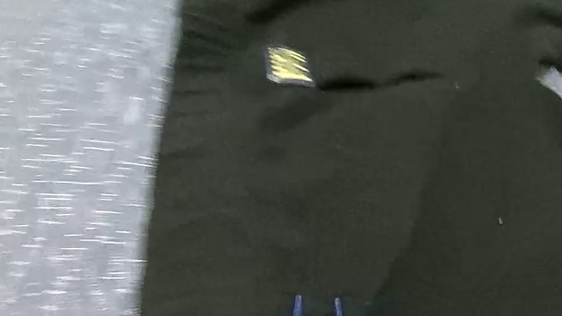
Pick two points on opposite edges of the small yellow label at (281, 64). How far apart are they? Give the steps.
Physical size: about 2.8 cm
Endpoints: (265, 63), (308, 68)
Size in pixels = sqrt((308 - 265)^2 + (68 - 63)^2) = 43 px
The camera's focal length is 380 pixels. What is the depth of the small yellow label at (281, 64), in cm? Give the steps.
Distance from the camera = focal length * physical size / size in pixels = 380 * 2.8 / 43 = 24.7 cm
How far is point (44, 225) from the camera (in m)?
0.166
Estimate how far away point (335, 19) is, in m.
0.272
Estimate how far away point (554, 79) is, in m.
0.327
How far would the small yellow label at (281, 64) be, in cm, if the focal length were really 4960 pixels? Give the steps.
Distance from the camera = focal length * physical size / size in pixels = 4960 * 2.8 / 43 = 323.0 cm
